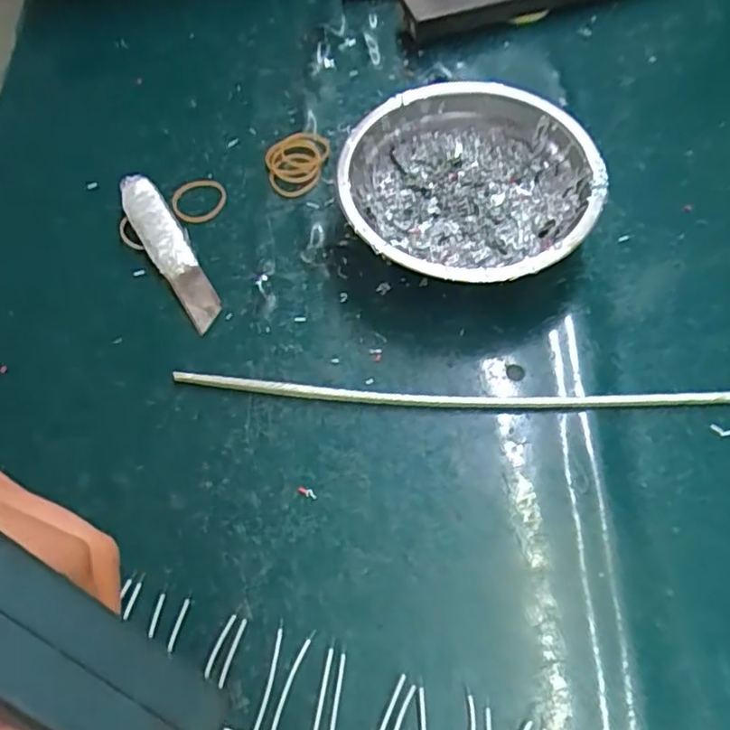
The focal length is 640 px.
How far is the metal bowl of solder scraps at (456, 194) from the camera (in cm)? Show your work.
Endpoints: (336, 181), (608, 181)
Physical span ≈ 14.0 cm
Span in pixels = 608 - 336 = 272 px
Depth = focal length · physical span / span in pixels = 640 · 14.0 / 272 = 32.9 cm
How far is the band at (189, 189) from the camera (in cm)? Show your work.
Endpoints: (170, 201), (226, 201)
Physical span ≈ 3.2 cm
Span in pixels = 226 - 170 = 56 px
Depth = focal length · physical span / span in pixels = 640 · 3.2 / 56 = 36.6 cm
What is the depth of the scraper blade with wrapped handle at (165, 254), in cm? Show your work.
Endpoints: (125, 176), (213, 321)
Physical span ≈ 9.2 cm
Span in pixels = √((213 - 125)² + (321 - 176)²) = 170 px
Depth = focal length · physical span / span in pixels = 640 · 9.2 / 170 = 34.6 cm
